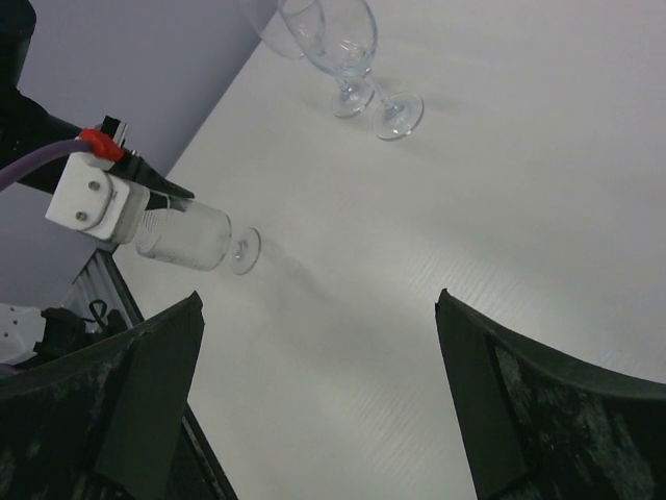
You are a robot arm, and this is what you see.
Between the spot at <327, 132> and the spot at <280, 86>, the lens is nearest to the spot at <327, 132>.
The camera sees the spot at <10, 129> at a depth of 28 cm.
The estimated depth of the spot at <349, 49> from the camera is 41 cm.
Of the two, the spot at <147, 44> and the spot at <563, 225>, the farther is the spot at <147, 44>.
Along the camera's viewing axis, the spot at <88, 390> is 8 cm out.
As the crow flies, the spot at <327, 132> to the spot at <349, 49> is 17 cm.
